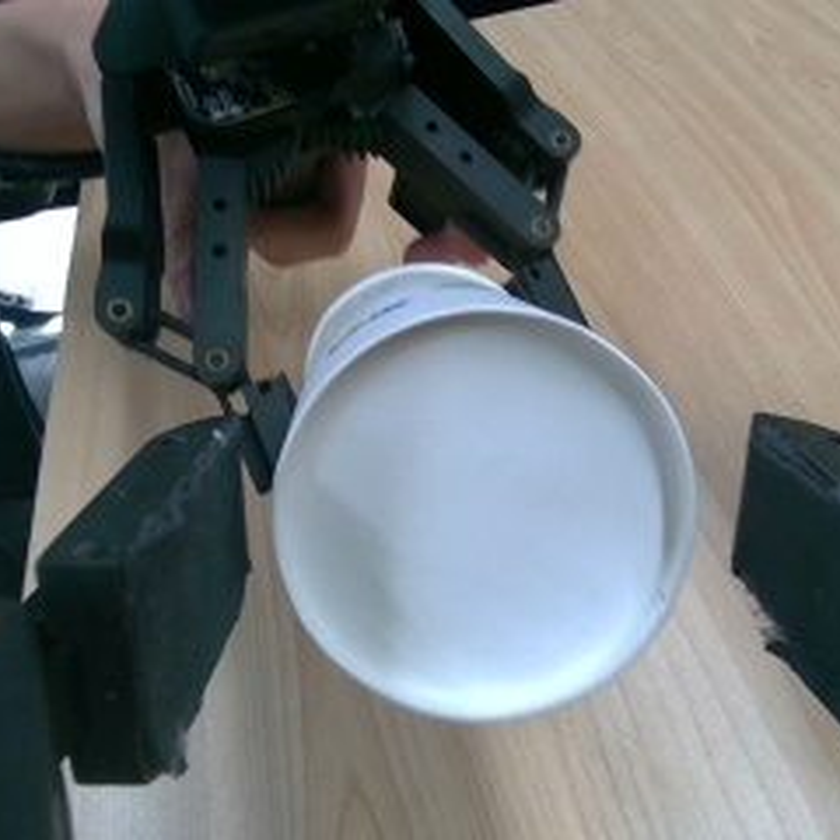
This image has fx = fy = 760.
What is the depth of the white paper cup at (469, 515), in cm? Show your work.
Physical size ≈ 4.9 cm
Edges: (382, 690), (565, 324)
Size in the image = √((565 − 382)² + (690 − 324)²) = 409 px
Distance = focal length × physical size / size in the image = 760 × 4.9 / 409 = 9.1 cm
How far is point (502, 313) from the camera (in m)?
0.09
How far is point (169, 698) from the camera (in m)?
0.07
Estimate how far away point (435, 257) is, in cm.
19.7
